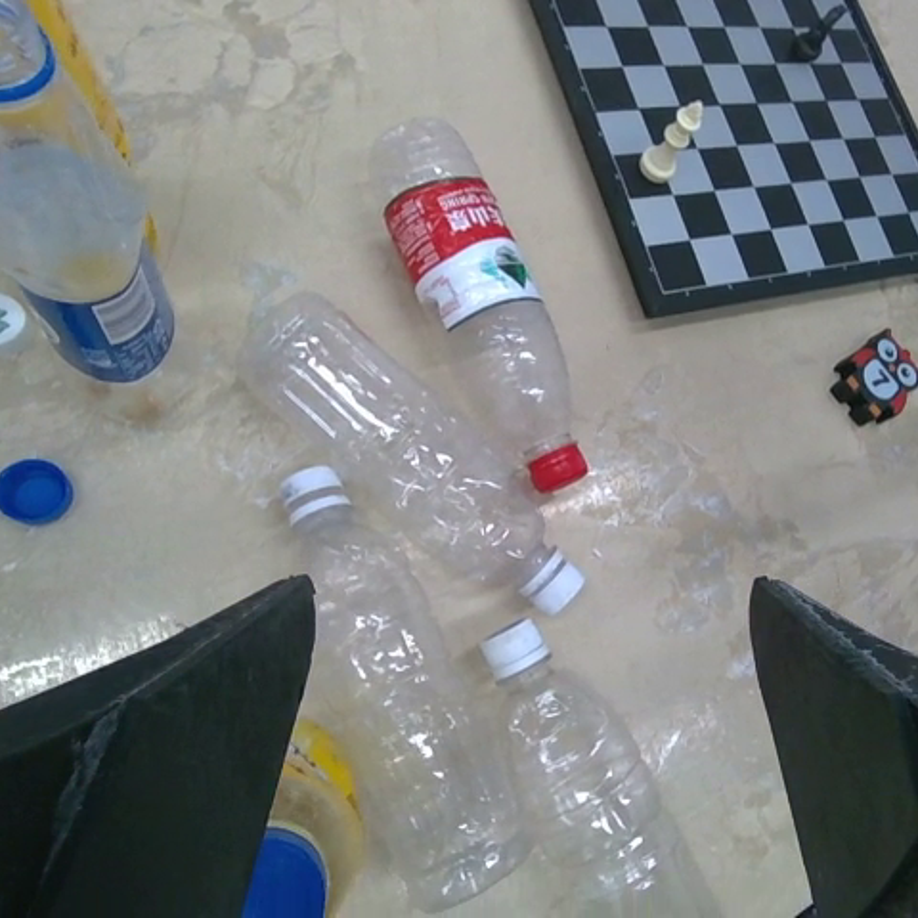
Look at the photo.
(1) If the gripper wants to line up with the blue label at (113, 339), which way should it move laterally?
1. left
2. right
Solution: 1
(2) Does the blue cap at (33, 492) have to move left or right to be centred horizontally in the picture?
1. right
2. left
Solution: 1
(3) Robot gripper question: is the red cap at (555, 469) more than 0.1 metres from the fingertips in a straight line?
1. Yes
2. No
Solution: 1
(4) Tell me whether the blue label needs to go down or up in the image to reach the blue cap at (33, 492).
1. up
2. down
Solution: 2
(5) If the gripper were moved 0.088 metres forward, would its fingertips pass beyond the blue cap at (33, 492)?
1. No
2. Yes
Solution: 1
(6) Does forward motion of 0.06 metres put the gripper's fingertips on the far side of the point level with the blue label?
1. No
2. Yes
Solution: 1
